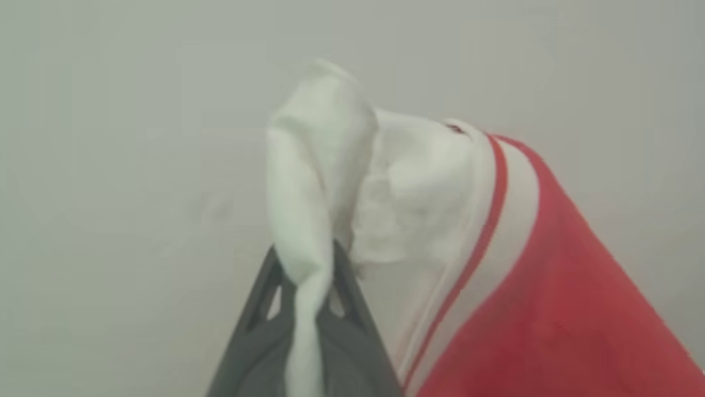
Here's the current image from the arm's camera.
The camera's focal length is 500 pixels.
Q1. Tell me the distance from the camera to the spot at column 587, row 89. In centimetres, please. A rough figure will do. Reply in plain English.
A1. Estimated at 30 centimetres.

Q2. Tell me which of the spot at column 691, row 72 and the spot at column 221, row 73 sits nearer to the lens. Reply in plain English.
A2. Closer: the spot at column 221, row 73

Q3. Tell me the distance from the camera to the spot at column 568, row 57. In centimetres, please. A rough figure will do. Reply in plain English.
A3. Approximately 30 centimetres.

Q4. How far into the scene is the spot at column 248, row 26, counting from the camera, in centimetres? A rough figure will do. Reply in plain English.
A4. Roughly 26 centimetres.

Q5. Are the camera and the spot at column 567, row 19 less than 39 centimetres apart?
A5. Yes.

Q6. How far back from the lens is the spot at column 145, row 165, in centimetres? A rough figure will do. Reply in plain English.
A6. 27 centimetres, roughly.

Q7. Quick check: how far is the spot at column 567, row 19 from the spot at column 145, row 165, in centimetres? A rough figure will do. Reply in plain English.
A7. It comes to 25 centimetres.

